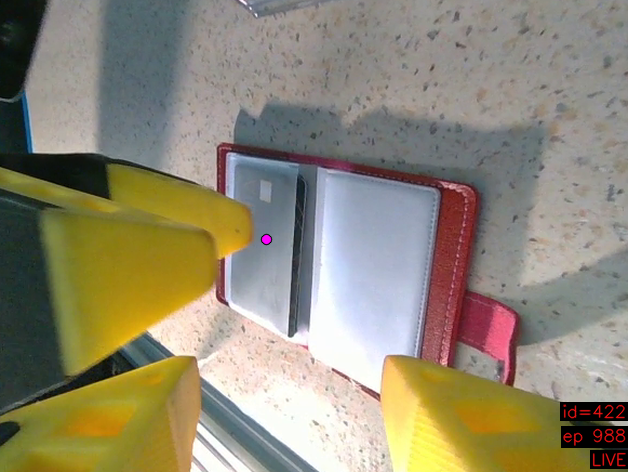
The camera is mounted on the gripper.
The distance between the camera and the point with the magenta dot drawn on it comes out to 0.226 metres.
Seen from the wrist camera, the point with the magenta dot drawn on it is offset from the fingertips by 0.011 metres to the left.
